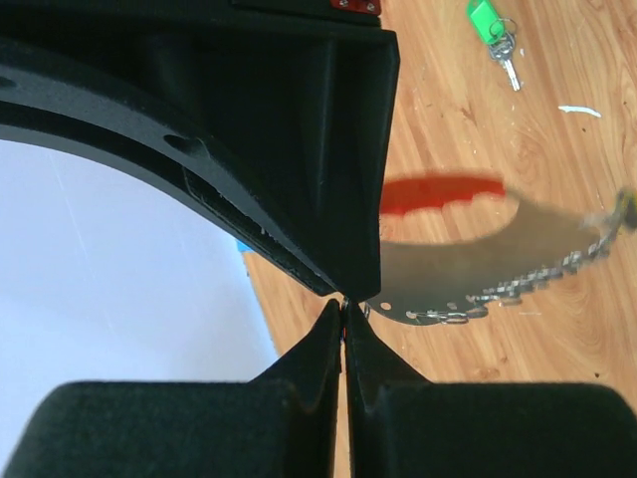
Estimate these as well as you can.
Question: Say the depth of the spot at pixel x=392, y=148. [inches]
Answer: about 19.3 in

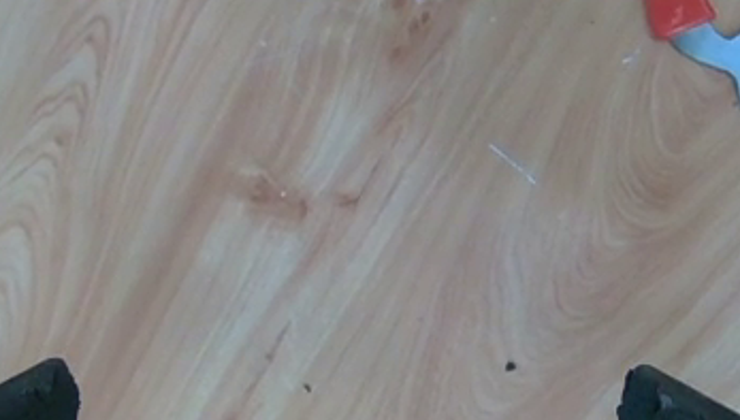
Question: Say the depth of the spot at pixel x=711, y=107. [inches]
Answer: about 12.6 in

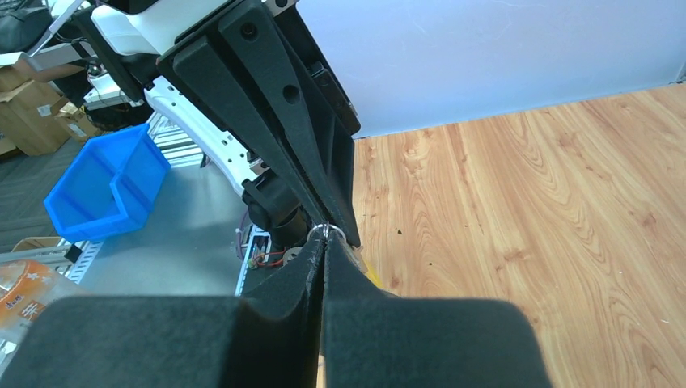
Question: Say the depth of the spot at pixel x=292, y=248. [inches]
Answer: about 22.4 in

